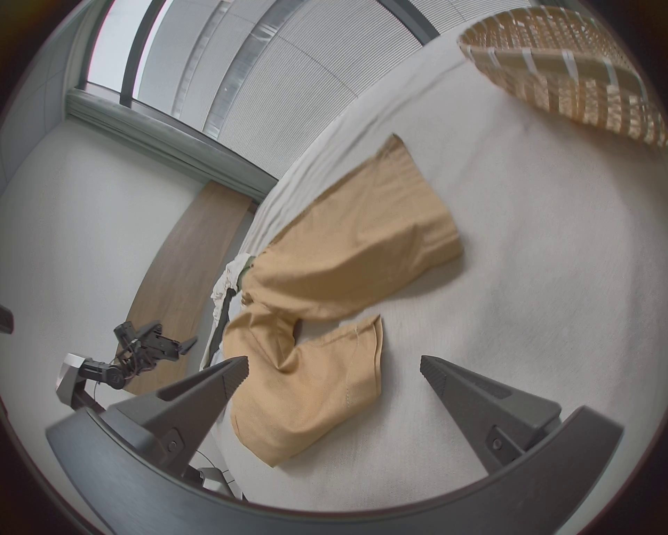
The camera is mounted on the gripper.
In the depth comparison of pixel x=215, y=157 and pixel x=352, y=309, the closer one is pixel x=352, y=309.
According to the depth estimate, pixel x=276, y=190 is 43.8in from the camera.
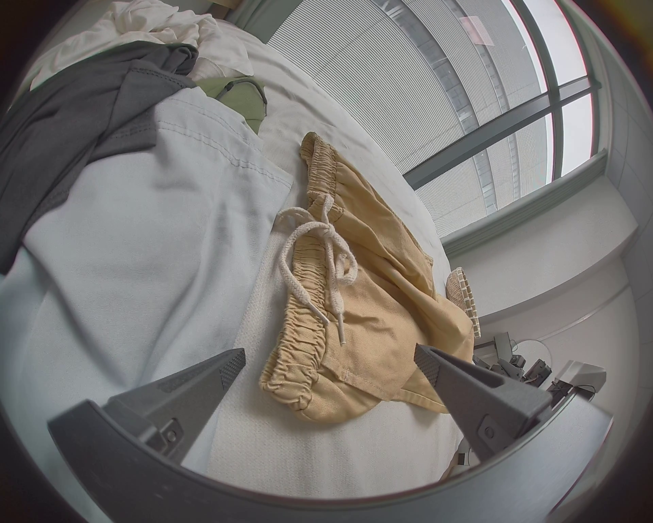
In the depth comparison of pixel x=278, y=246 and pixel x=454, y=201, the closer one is pixel x=278, y=246.
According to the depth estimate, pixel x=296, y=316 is 4.1in from the camera.
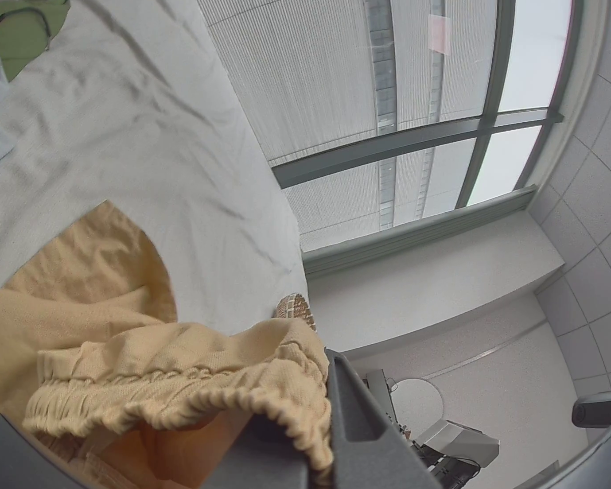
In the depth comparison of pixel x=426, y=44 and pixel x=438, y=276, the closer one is pixel x=426, y=44.
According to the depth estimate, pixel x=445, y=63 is 38.8in from the camera.
